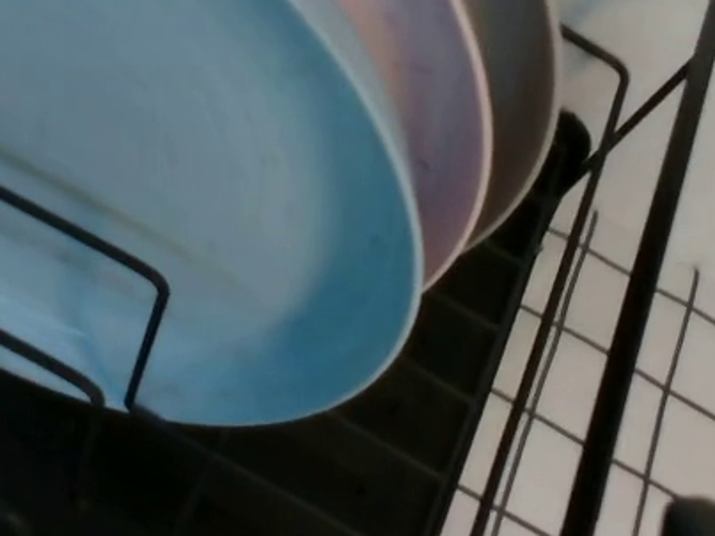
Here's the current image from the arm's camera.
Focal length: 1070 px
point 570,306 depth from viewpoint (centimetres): 46.9
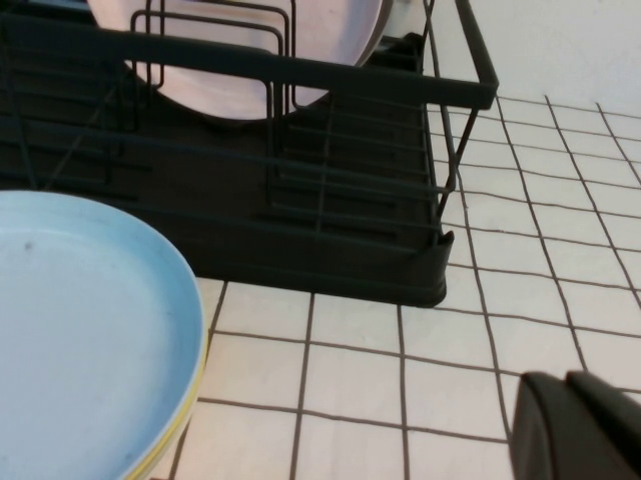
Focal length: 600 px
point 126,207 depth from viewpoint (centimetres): 35.9
